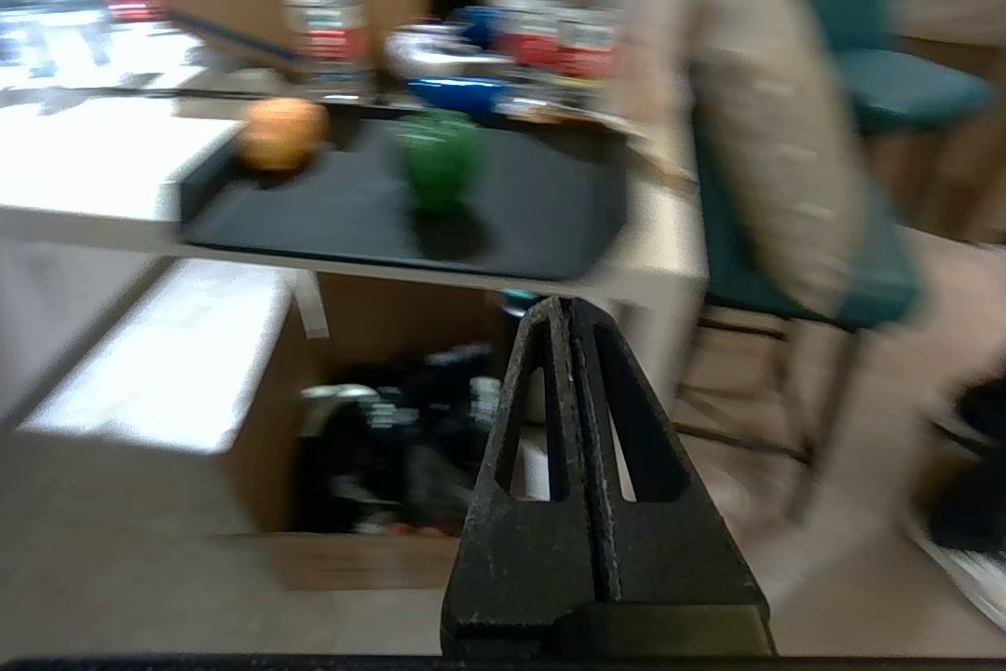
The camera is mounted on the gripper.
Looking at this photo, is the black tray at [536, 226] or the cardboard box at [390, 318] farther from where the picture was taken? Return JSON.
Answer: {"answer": "cardboard box"}
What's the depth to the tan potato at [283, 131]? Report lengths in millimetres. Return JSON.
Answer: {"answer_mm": 597}
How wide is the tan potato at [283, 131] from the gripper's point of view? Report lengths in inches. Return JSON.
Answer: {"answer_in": 3.4}
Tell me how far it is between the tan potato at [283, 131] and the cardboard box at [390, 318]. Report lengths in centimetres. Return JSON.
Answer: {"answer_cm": 72.0}
